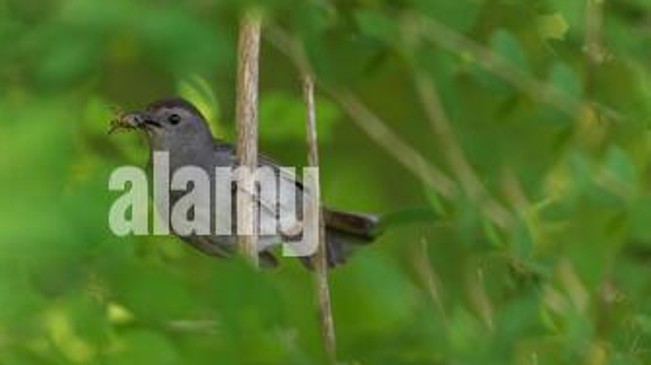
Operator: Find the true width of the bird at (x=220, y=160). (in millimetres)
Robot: 84 millimetres
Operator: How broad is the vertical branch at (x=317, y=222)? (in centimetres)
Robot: 0.7 centimetres
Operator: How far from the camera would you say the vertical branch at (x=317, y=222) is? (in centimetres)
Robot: 164.3 centimetres
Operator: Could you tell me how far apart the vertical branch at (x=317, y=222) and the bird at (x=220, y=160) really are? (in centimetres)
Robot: 28.3 centimetres
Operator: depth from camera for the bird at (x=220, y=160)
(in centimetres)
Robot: 191.6 centimetres
